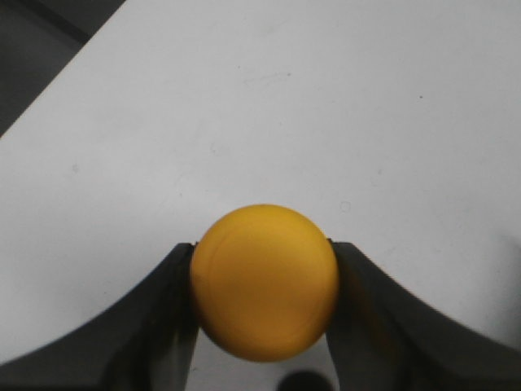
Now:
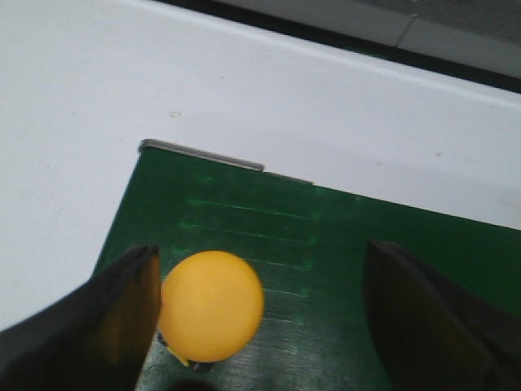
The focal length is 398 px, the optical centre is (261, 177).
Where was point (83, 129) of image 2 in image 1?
[424, 135]
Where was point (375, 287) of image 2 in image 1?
on the gripper
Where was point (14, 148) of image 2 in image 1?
[331, 137]
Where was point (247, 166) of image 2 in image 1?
out of view
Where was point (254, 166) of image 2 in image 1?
out of view
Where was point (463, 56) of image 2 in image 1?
out of view
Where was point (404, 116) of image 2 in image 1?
out of view
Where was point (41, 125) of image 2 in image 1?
[370, 112]
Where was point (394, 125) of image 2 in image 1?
out of view
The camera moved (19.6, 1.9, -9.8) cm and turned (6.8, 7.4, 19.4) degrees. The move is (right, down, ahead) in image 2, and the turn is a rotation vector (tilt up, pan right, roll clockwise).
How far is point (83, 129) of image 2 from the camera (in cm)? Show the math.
Same point in image 1: (424, 135)
Lens distortion: small
Corrected for the turn = (424, 135) rotated by (-6.8, -7.4, -19.4) degrees = (352, 142)
Parallax in x = 352 - 83 = 269 px
Pixels from centre = 352 - 261 = 91 px
Depth = (focal length * move right - pixels from centre * move ahead) / parallax = (398 * 19.6 - 91 * (-9.8)) / 269 = (7800.8 - (-891.8)) / 269 = 8692.6 / 269 = 32.3 cm
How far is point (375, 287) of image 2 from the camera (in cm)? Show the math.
Same point in image 1: it moves with the camera, so can't triangulate
Depth by eye: about 11.1 cm
